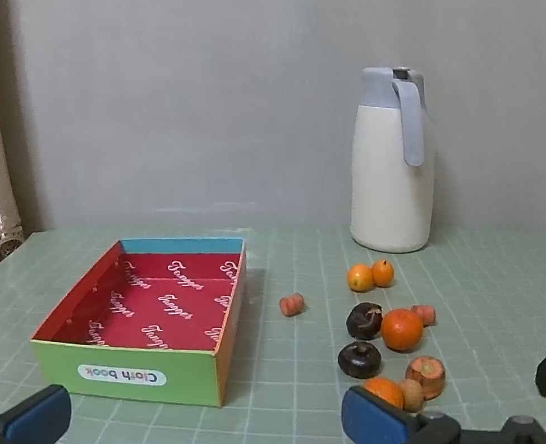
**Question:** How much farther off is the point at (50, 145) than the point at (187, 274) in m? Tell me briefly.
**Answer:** The point at (50, 145) sits 0.205 m further back.

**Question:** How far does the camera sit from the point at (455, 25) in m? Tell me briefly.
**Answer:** Depth: 0.629 m.

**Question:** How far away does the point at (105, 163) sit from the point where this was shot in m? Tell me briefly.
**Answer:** Estimated at 0.737 m.

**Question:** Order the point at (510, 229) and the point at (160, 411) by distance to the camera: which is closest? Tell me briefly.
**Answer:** That would be the point at (160, 411).

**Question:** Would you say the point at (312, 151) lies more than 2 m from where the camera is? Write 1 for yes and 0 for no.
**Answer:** 0

